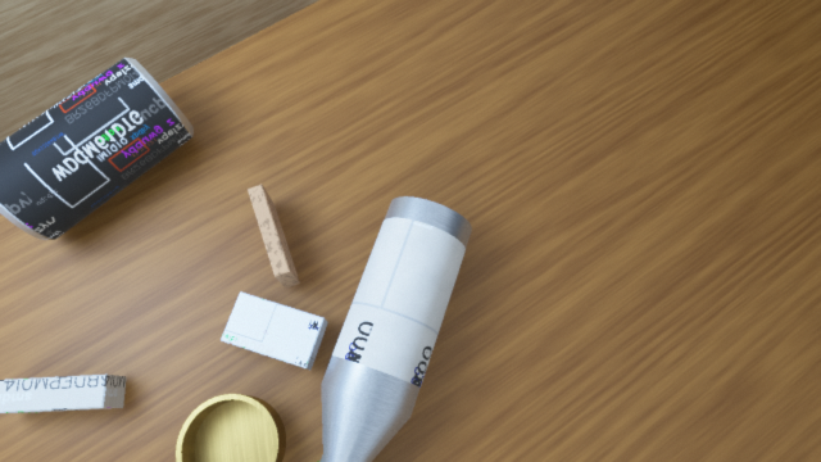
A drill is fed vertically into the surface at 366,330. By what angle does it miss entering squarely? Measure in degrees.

about 25 degrees

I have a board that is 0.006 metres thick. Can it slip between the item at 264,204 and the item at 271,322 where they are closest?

yes

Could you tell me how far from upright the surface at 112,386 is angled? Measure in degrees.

about 1 degree

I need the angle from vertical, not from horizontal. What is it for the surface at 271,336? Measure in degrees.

about 90 degrees

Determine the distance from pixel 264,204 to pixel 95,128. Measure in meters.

about 0.113 metres

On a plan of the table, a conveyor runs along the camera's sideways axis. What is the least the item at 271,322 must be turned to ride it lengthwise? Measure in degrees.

about 17 degrees

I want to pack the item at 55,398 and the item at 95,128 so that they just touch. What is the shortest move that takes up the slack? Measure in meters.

about 0.087 metres

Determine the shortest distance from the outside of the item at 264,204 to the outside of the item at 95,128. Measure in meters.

about 0.064 metres

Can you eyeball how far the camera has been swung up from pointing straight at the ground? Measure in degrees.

about 18 degrees

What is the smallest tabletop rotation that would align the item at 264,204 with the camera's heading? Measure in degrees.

about 23 degrees

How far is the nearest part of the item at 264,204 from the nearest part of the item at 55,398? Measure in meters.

about 0.115 metres

